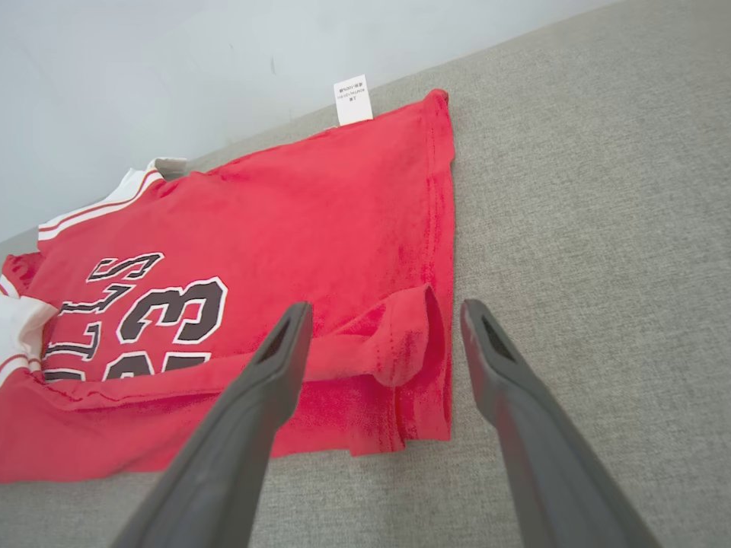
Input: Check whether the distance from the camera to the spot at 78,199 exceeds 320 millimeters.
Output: Yes
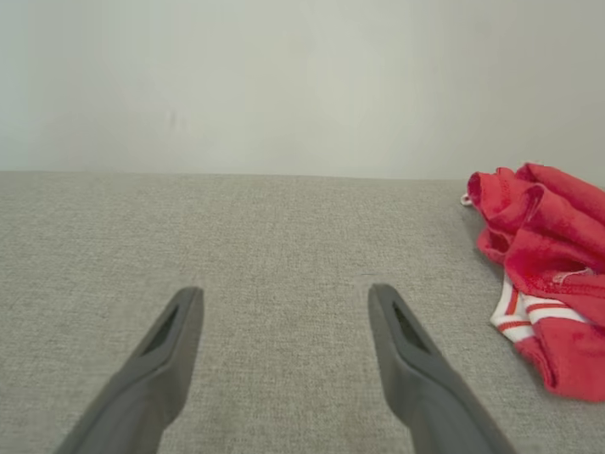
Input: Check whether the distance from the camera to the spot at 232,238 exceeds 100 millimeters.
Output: Yes
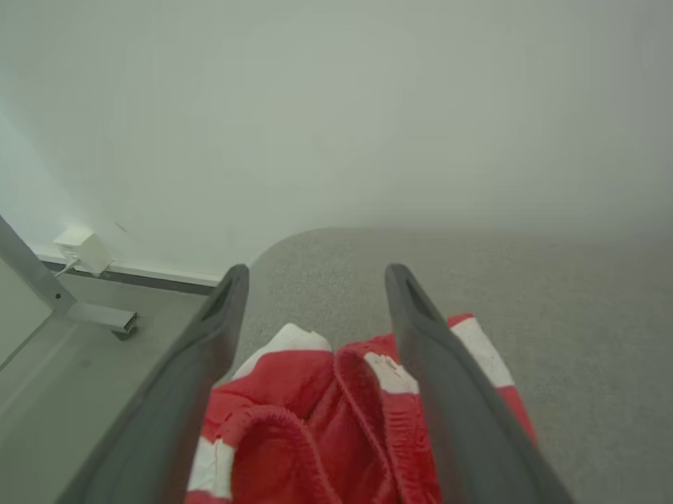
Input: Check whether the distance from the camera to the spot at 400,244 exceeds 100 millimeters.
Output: Yes
